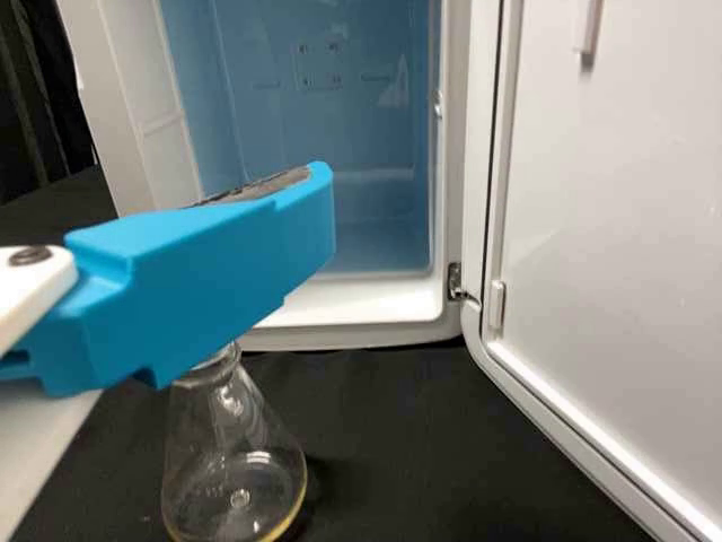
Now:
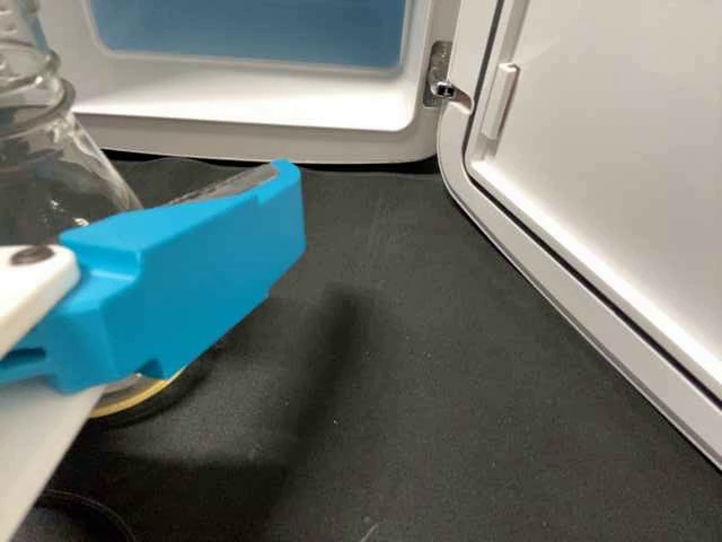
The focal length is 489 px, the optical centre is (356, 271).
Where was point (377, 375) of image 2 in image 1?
[434, 516]
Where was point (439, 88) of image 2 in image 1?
[456, 293]
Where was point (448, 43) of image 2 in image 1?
[458, 263]
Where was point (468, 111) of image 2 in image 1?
[478, 308]
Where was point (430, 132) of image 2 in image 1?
[456, 318]
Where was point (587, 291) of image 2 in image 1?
[581, 440]
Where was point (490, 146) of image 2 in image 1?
[497, 332]
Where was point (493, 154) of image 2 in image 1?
[501, 337]
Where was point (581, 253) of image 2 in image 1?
[571, 411]
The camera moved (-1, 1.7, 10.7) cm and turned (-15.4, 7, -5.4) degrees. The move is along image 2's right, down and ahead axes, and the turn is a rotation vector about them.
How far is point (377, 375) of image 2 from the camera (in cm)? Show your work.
Match in image 1: (434, 516)
Lens distortion: small
Corrected for the turn = (434, 516) rotated by (15.4, -7, 5.4) degrees = (354, 369)
Shift in x = 354 - 377 = -23 px
Pixels from centre = 354 - 356 = -2 px
Depth = (focal length * move right - pixels from centre * move ahead) / shift = (489 * (-1) - (-2) * 10.7) / (-23) = (-489 - (-21.4)) / (-23) = -467.6 / (-23) = 20.3 cm
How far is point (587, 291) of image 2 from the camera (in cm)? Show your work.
Match in image 1: (581, 440)
Lens distortion: small
Corrected for the turn = (581, 440) rotated by (15.4, -7, 5.4) degrees = (493, 314)
Shift in x = 493 - 587 = -94 px
Pixels from centre = 493 - 356 = 137 px
Depth = (focal length * move right - pixels from centre * move ahead) / shift = (489 * (-1) - 137 * 10.7) / (-94) = (-489 - 1465.9) / (-94) = -1954.9 / (-94) = 20.8 cm
